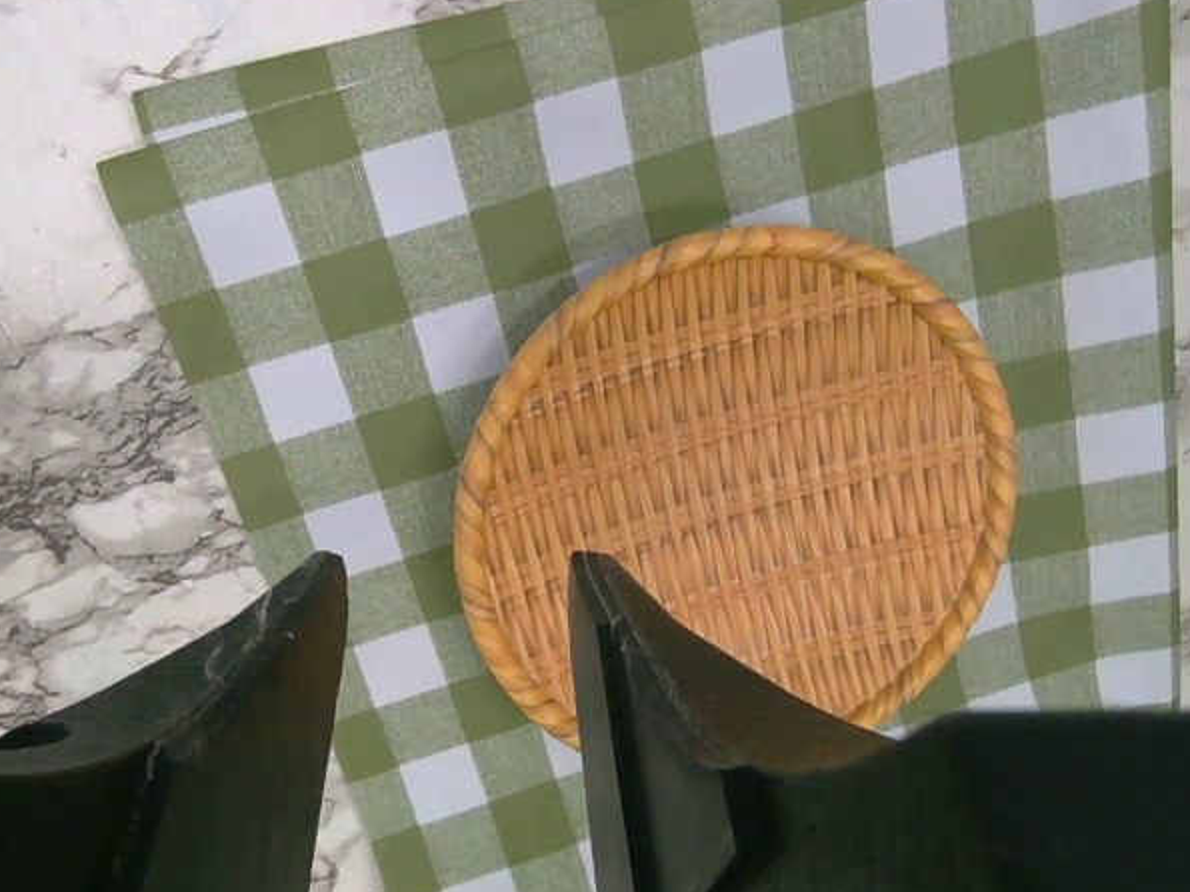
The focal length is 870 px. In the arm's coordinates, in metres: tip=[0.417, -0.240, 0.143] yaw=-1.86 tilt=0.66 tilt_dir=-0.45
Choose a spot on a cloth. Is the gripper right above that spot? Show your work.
Cloth: pixel (331, 295)
Spot straight below the gripper: (426, 438)
Error right in the picture ≈ -0.026 m
Error up in the picture ≈ 0.043 m
Picture right, in the arm's axes = (cos(yaw), sin(yaw)) = (cos(-1.86), sin(-1.86)) = (-0.285, -0.958)
Picture up, in the arm's axes = (-sin(yaw), cos(yaw)) = (0.958, -0.285)
Move = error right × picture right + error up × picture up = -0.026 × (-0.285, -0.958) + 0.043 × (0.958, -0.285) = (0.049, 0.013) m
New position = tip + move = (0.417, -0.240) + (0.049, 0.013) = (0.466, -0.227) m
Distance to move = √(0.049² + 0.013²) = 0.051 m
Lined up (within 0.02 m)? 0.051 ≥ 0.02, so no
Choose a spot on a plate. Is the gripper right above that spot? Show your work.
Plate: pixel (751, 475)
Spot straight below the gripper: (426, 438)
Error right in the picture ≈ 0.102 m
Error up in the picture ≈ -0.012 m
Picture right, in the arm's axes = (cos(yaw), sin(yaw)) = (cos(-1.86), sin(-1.86)) = (-0.285, -0.958)
Picture up, in the arm's axes = (-sin(yaw), cos(yaw)) = (0.958, -0.285)
Move = error right × picture right + error up × picture up = 0.102 × (-0.285, -0.958) + (-0.012) × (0.958, -0.285) = (-0.041, -0.094) m
New position = tip + move = (0.417, -0.240) + (-0.041, -0.094) = (0.376, -0.334) m
Distance to move = √((-0.041)² + (-0.094)²) = 0.103 m
Lined up (within 0.02 m)? 0.103 ≥ 0.02, so no
